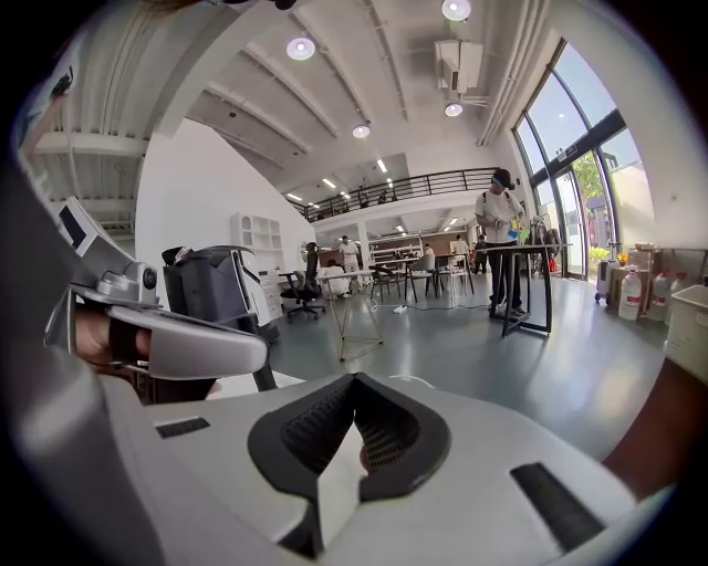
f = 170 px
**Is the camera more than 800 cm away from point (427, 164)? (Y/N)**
N

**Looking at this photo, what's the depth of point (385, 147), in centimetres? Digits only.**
504

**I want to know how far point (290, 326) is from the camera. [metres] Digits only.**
2.21

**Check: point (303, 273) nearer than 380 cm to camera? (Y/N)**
Y

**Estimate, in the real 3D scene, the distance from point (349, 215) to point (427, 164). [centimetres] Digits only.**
337

